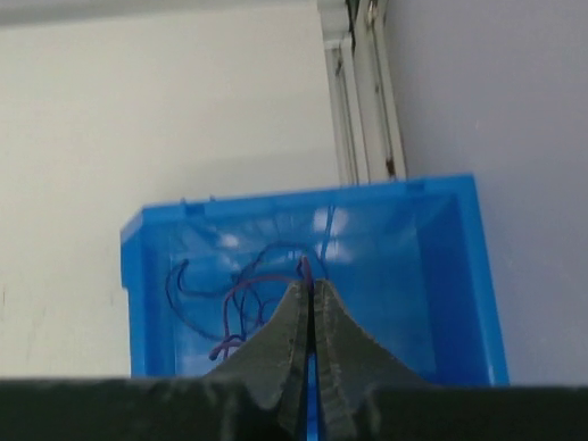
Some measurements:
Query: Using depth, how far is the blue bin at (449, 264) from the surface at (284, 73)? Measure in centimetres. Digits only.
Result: 23.3
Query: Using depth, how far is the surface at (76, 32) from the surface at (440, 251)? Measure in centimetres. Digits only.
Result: 38.0
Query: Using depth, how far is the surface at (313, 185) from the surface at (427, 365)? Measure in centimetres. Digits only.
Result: 17.4
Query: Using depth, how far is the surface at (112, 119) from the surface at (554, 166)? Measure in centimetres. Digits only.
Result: 36.3
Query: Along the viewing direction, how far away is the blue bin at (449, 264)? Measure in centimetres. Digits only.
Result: 32.6
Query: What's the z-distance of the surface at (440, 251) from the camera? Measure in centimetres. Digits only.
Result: 34.5
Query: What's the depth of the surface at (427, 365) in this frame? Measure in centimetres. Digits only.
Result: 38.0
